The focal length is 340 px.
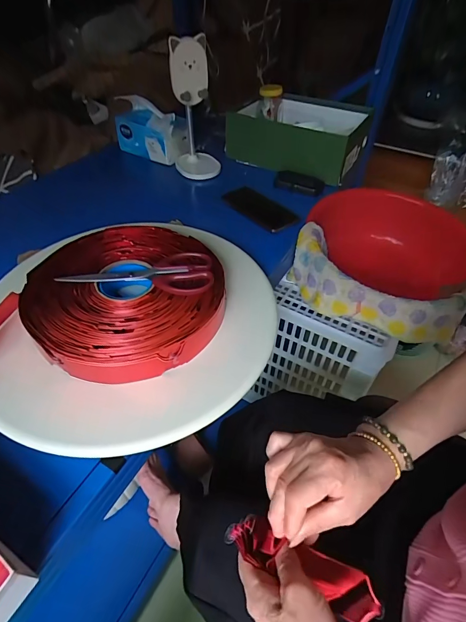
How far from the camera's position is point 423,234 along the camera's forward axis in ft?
2.387

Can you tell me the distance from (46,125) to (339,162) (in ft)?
3.467

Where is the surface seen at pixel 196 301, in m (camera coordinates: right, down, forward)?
(-0.047, -0.012, 0.436)

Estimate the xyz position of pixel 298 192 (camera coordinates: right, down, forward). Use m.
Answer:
(0.145, -0.264, 0.762)

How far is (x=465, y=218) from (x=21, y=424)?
1.428 meters

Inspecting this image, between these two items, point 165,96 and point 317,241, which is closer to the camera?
point 317,241

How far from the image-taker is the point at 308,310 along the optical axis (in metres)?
0.682

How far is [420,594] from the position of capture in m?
0.267

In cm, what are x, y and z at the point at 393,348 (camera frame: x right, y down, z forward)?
(28.8, 6.8, 61.1)

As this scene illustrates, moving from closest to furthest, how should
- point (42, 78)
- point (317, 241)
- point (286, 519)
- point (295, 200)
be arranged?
1. point (286, 519)
2. point (317, 241)
3. point (295, 200)
4. point (42, 78)

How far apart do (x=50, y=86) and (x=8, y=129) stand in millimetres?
281

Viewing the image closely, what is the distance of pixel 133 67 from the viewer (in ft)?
3.997

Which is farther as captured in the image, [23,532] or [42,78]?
[42,78]

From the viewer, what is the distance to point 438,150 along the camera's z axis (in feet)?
4.106

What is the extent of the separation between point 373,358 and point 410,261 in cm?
25.9

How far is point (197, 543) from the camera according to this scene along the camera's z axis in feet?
1.407

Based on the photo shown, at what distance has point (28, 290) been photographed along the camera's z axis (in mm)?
446

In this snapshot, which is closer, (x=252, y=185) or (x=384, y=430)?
(x=384, y=430)

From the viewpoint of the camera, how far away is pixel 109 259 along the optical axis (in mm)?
493

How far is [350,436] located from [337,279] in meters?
0.296

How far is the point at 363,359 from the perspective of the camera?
0.636 m

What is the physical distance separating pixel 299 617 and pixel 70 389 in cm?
30.6

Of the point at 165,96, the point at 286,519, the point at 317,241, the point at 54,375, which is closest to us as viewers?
the point at 286,519
